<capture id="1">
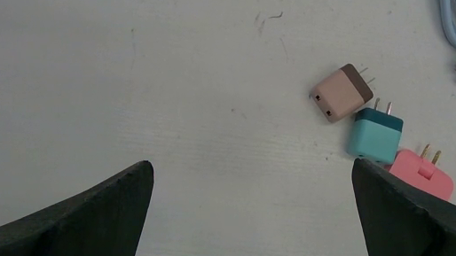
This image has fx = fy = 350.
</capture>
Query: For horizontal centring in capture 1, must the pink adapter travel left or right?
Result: Left.
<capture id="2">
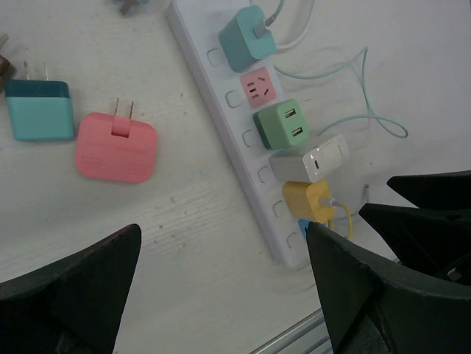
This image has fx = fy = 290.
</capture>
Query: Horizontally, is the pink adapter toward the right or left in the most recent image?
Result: Left.
